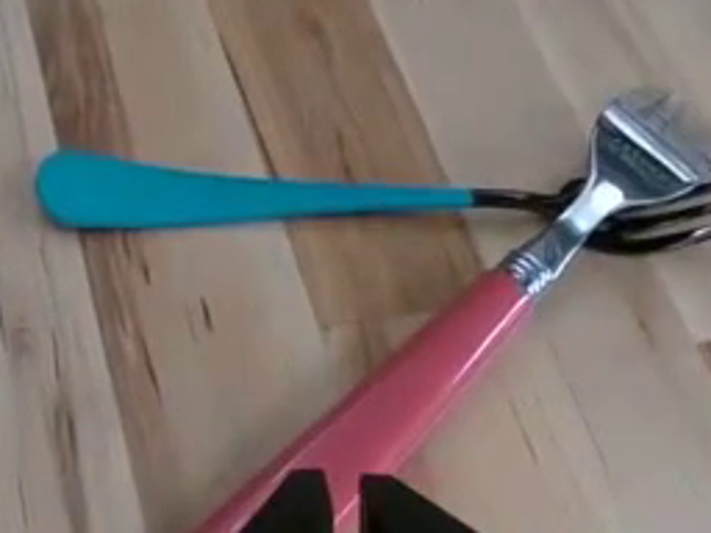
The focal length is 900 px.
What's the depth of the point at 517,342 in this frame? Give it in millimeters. About 202 mm
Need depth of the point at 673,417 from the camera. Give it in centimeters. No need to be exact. About 20 cm
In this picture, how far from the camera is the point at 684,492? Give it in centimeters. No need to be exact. About 19 cm
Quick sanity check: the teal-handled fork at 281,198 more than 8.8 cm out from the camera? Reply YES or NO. YES
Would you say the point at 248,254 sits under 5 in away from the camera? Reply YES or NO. NO
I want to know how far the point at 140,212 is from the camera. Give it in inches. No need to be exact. About 7 in
